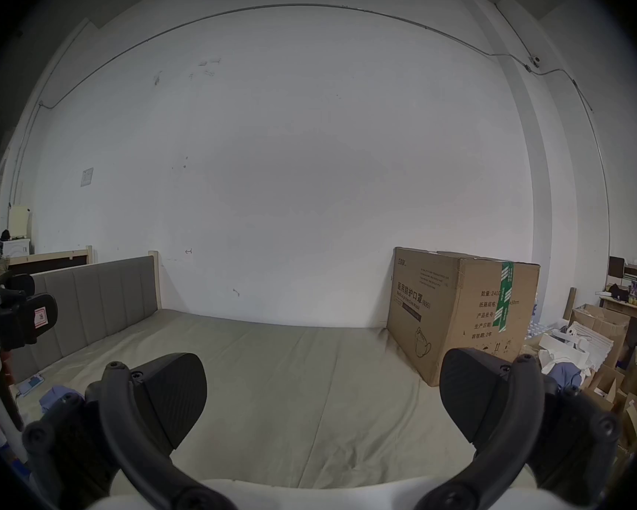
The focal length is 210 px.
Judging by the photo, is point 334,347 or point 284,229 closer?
point 334,347

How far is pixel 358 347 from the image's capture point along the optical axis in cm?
94.6

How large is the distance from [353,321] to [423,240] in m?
0.651

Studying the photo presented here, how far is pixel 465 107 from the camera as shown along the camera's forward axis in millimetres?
1075

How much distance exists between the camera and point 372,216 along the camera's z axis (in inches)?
45.71

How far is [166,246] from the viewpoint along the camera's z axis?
1139 millimetres

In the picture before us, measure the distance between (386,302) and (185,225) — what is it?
1326mm

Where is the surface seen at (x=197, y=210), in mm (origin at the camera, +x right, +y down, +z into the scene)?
(-736, -267, 1130)

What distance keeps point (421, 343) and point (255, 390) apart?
0.668 metres

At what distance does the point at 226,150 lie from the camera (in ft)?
3.620

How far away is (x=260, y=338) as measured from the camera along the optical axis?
0.968 metres

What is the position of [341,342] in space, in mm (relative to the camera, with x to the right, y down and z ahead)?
(114, 438, 990)

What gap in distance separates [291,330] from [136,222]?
130.4cm

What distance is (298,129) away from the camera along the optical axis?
3.623 feet

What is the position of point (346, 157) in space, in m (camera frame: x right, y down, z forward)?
(0.159, -0.561, 1.126)

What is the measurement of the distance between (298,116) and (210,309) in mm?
1299

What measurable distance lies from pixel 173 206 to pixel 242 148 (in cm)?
57.3

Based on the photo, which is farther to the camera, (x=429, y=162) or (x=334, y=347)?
(x=429, y=162)

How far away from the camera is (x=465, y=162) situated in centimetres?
112.3

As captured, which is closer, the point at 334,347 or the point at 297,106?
the point at 334,347

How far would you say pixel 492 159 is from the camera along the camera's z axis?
3.655 ft
